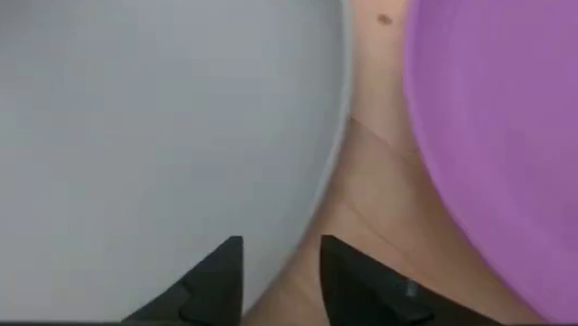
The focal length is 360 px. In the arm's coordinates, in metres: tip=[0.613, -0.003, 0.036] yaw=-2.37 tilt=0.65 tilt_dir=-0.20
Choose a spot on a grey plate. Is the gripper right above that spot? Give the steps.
Grey plate: pixel (123, 115)
Going straight down, the gripper lands at: (299, 249)
Gap right in the picture ≈ -0.083 m
Gap up in the picture ≈ 0.063 m
Picture right, in the arm's axes = (cos(yaw), sin(yaw)) = (cos(-2.37), sin(-2.37)) = (-0.717, -0.697)
Picture up, in the arm's axes = (-sin(yaw), cos(yaw)) = (0.697, -0.717)
Move = gap right × picture right + gap up × picture up = -0.083 × (-0.717, -0.697) + 0.063 × (0.697, -0.717) = (0.103, 0.013) m
Goal = tip + move = (0.613, -0.003) + (0.103, 0.013) = (0.716, 0.010) m
Length of the move = √(0.103² + 0.013²) = 0.104 m
Lined up (within 0.02 m)? 0.104 ≥ 0.02, so no
